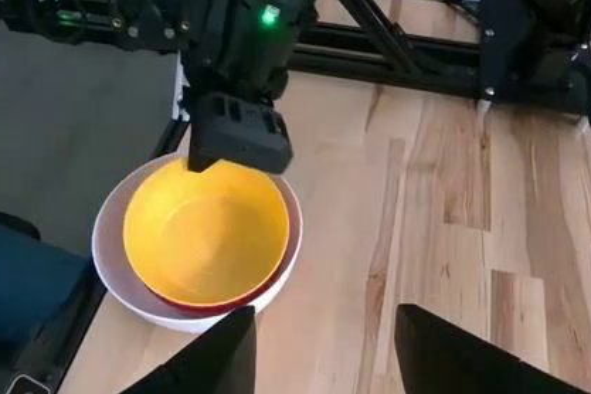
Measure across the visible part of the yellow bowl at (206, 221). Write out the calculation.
Actual size ≈ 12.4 cm
Edges: (123, 231), (288, 237)
Size in the image = √((288 − 123)² + (237 − 231)²) = 165 px
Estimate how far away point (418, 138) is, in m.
0.488
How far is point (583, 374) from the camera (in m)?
0.351
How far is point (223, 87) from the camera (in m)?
0.275
